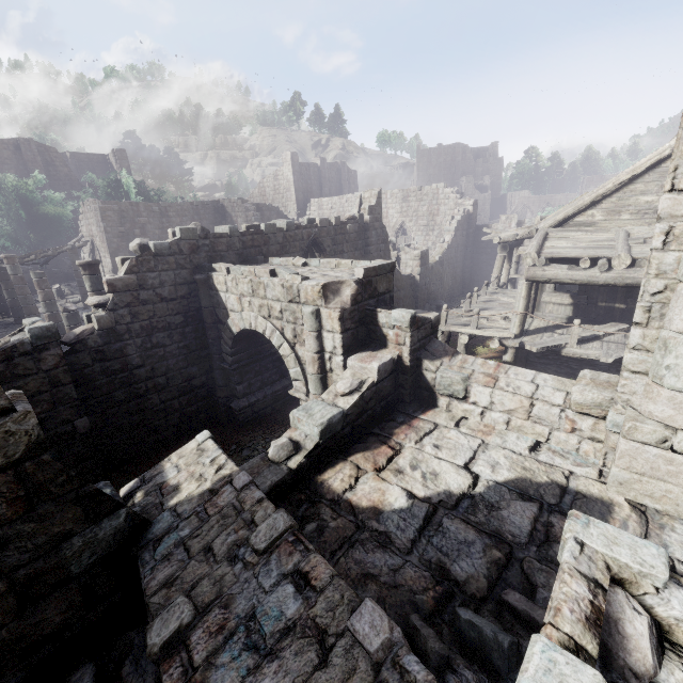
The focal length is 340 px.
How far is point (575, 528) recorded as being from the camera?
82.0 inches

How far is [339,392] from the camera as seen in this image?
6.52m

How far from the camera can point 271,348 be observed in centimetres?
1142

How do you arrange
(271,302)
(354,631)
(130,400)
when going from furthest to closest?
(130,400) > (271,302) > (354,631)

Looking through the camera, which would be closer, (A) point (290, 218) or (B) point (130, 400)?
(B) point (130, 400)

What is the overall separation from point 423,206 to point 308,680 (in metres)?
32.1

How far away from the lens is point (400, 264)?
22.1m

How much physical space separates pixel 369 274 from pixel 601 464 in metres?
5.26

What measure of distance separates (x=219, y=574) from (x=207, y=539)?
0.50 m

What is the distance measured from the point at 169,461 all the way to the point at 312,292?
4050 mm

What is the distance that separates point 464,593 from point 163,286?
375 inches

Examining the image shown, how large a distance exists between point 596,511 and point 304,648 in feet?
14.7

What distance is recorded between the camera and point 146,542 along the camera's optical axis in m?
3.67

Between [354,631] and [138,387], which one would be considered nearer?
[354,631]

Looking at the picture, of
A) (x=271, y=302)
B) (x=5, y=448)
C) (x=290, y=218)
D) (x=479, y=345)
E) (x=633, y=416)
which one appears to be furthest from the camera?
(x=290, y=218)

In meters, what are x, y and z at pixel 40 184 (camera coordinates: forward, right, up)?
(31.23, -27.57, 14.40)

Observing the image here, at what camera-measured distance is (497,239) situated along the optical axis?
1661 centimetres

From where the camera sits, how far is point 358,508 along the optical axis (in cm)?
499

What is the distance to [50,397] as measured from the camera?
7551mm

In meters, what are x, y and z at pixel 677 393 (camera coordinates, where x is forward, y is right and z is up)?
(4.28, 4.20, -0.65)

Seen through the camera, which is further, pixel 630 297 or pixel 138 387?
pixel 630 297

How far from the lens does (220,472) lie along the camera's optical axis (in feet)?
14.3

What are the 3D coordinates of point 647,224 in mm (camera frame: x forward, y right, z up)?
(10562, 9457, 3614)
